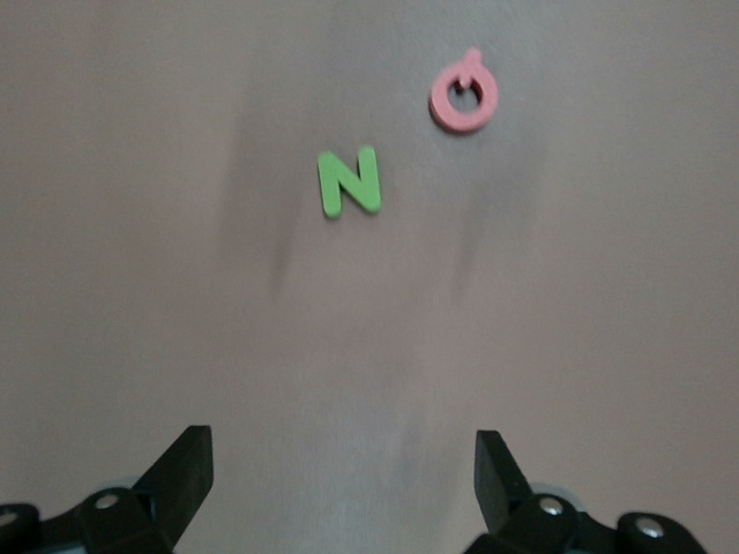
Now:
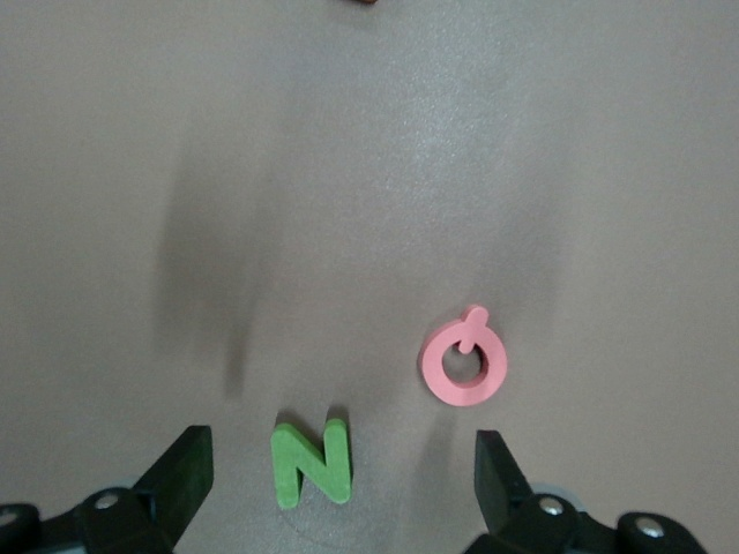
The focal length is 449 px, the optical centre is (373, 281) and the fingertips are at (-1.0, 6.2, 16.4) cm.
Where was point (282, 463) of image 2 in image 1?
[327, 176]
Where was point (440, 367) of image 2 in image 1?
[446, 100]
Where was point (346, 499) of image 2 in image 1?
[377, 204]
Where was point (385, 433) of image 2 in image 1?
[405, 148]
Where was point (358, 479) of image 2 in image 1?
[385, 184]
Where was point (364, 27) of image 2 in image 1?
out of view
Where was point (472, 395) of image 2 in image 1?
[474, 119]
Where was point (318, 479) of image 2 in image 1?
[355, 190]
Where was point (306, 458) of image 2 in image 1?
[345, 173]
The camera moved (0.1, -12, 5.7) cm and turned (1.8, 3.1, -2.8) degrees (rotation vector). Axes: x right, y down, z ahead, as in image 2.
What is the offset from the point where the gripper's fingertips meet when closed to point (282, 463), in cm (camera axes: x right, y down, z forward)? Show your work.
Match in image 1: (327, 176)
Lens distortion: small
Without the rotation = (327, 176) rotated by (-1.8, -3.1, 2.8) degrees = (308, 187)
Shift in y = 187 − 463 = -276 px
Pixels from centre = 187 − 281 = -94 px
Depth = (focal length × move down − pixels from centre × move ahead) ÷ shift = (449 × (-12) − (-94) × 5.7) ÷ (-276) = (-5388 − (-535.8)) ÷ (-276) = -4852.2 ÷ (-276) = 17.6 cm
Right of the camera = (x − centre x) × depth ÷ focal length = (282 − 373) × 17.6 ÷ 449 = -3.6 cm
Down from the camera = (y − centre y) × depth ÷ focal length = (463 − 281) × 17.6 ÷ 449 = 7.1 cm
Offset = (right, down, depth) − fingertips = (-3.6, 7.1, 17.6) − (-1.0, 6.2, 16.4) = (-2.6, 0.9, 1.2) cm
Is that point where the fingertips would close? maybe
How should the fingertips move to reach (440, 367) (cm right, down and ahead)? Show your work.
Match in image 1: (446, 100)
Lens distortion: small
Without the rotation = (446, 100) rotated by (-1.8, -3.1, 2.8) degrees = (429, 121)
Shift in y = 121 − 367 = -246 px
Pixels from centre = 121 − 281 = -160 px
Depth = (focal length × move down − pixels from centre × move ahead) ÷ shift = (449 × (-12) − (-160) × 5.7) ÷ (-246) = (-5388 − (-912)) ÷ (-246) = -4476 ÷ (-246) = 18.2 cm
Right of the camera = (x − centre x) × depth ÷ focal length = (440 − 373) × 18.2 ÷ 449 = 2.7 cm
Down from the camera = (y − centre y) × depth ÷ focal length = (367 − 281) × 18.2 ÷ 449 = 3.5 cm
Offset = (right, down, depth) − fingertips = (2.7, 3.5, 18.2) − (-1.0, 6.2, 16.4) = (3.7, -2.7, 1.8) cm
Is that point where the fingertips would close? no
